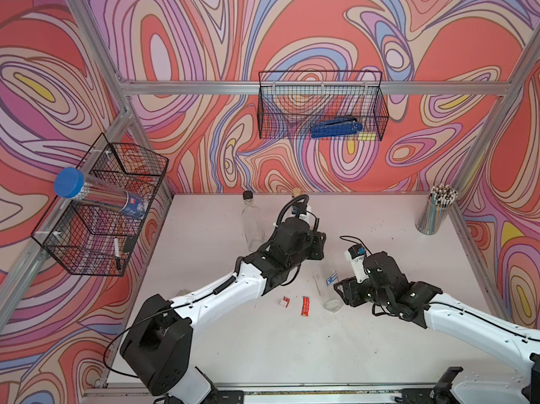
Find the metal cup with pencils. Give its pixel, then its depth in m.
(442, 195), 0.968 m
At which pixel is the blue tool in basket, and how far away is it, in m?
(337, 127), 0.829 m
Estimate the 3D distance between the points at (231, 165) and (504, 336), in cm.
99.0
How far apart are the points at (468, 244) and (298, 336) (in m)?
0.716
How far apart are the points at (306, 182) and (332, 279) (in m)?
0.516
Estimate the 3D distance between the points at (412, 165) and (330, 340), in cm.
72.6
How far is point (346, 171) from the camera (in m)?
1.193
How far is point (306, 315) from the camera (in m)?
0.907
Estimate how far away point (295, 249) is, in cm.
64.7
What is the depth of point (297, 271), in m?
0.740
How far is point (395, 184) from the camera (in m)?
1.242
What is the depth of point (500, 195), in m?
0.994
